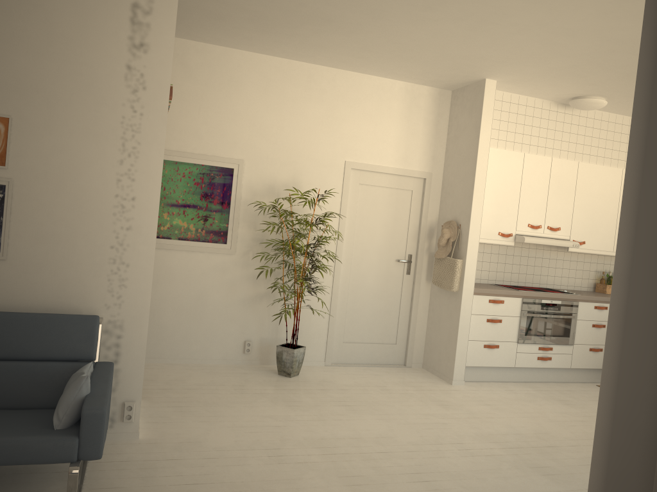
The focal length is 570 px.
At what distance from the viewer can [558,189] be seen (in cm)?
596

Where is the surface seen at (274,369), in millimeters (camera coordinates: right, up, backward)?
(-498, -1193, -5289)

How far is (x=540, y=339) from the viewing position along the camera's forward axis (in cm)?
572

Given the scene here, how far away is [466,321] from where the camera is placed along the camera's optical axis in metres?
5.39

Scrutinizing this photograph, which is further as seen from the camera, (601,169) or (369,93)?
(601,169)

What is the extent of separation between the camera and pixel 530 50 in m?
4.41

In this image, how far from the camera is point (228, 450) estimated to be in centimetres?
338

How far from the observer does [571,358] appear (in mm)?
5876

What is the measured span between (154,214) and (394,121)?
306cm

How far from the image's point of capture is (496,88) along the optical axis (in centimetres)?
562

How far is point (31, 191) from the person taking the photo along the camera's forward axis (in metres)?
3.15

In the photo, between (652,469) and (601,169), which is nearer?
(652,469)

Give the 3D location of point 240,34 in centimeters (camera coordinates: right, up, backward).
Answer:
(-74, 173, -475)

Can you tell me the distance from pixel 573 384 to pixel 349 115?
3594 millimetres

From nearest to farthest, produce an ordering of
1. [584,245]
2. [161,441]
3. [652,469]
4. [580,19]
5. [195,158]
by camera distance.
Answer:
[652,469], [161,441], [580,19], [195,158], [584,245]

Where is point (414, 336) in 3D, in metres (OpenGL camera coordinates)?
(0.90, -0.98, -5.91)

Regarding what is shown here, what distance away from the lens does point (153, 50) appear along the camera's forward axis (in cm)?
331

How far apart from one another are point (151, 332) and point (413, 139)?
3144mm

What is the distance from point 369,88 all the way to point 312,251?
1.74 meters

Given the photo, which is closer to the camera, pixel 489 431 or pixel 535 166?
pixel 489 431

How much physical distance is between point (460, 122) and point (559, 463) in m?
3.29

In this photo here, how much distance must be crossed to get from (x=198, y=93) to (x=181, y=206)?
103 cm

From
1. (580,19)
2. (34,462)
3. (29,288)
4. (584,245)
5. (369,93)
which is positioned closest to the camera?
(34,462)
